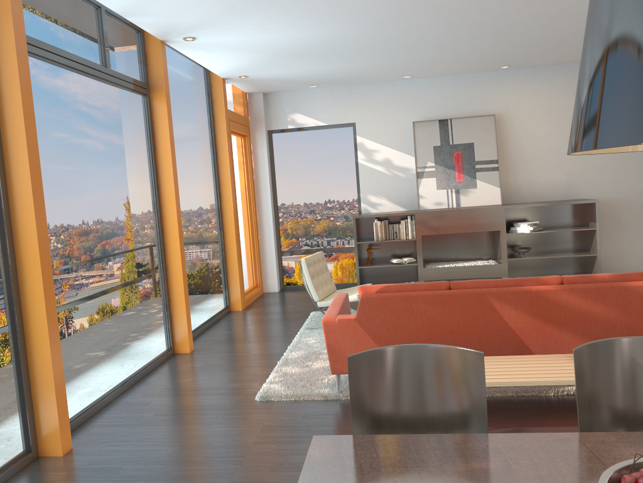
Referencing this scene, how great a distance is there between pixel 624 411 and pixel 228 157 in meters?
6.24

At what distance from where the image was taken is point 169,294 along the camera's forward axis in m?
5.71

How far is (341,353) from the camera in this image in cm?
410

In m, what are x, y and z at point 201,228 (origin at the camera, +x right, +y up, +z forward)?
(-1.48, 0.10, 6.84)

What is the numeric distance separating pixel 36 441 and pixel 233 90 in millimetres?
5886

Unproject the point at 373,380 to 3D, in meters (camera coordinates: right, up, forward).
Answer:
(0.19, -0.53, 2.04)

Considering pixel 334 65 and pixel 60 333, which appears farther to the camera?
pixel 334 65

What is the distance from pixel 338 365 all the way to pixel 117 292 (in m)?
2.01

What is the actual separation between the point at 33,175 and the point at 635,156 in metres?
7.97

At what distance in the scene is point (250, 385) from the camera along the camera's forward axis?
461cm

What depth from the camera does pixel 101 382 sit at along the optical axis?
440cm

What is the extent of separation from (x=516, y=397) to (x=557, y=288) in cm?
84

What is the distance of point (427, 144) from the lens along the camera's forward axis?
834 centimetres

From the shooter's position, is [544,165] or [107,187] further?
[544,165]

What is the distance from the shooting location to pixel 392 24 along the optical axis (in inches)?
218

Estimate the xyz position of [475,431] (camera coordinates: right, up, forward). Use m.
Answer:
(0.54, -0.68, 1.95)

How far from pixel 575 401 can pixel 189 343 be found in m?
3.65

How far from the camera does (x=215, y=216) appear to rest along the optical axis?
738 cm

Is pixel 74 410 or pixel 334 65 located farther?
pixel 334 65

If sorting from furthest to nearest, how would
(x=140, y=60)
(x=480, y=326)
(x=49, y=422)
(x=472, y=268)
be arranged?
(x=472, y=268)
(x=140, y=60)
(x=480, y=326)
(x=49, y=422)

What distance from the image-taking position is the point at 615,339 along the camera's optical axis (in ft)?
6.45

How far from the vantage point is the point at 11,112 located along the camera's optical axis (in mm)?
3380

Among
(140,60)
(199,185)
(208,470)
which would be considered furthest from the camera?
(199,185)
